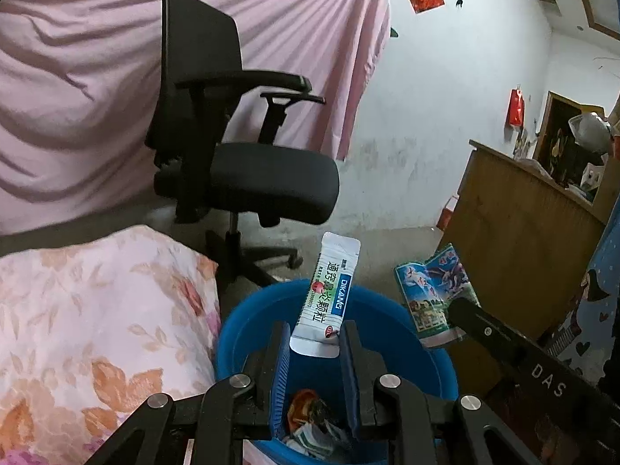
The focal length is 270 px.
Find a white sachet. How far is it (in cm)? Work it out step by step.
Location: (327, 301)
Edges: (308, 291), (347, 301)
Span in pixels = sqrt((347 - 308)^2 + (301 - 291)^2) = 40 px
Physical span: about 2.0 cm
Distance = focal length * physical span / span in pixels = 270 * 2.0 / 40 = 13.5 cm
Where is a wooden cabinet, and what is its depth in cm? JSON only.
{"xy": [518, 227], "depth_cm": 49.3}
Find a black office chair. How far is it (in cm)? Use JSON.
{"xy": [270, 176], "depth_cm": 54.0}
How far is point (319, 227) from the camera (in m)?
1.424
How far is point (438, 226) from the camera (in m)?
2.047
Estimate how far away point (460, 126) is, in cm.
153.2
